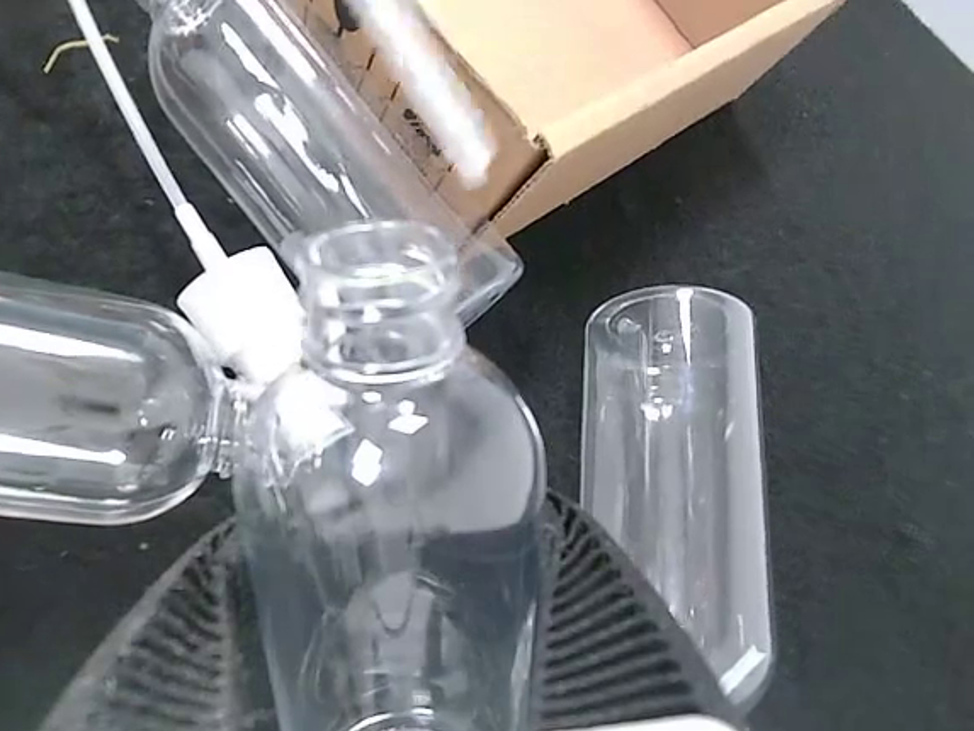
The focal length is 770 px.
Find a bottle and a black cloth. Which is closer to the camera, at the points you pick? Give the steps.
Bottle: at (262, 102), depth ≈ 15.6 cm
Black cloth: at (816, 199), depth ≈ 26.3 cm
Depths: 15.6 < 26.3
Closer to the camera: bottle
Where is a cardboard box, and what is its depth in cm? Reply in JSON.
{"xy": [583, 84], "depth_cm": 23.2}
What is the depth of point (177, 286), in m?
0.168
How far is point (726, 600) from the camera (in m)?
0.163
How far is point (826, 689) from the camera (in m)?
0.202
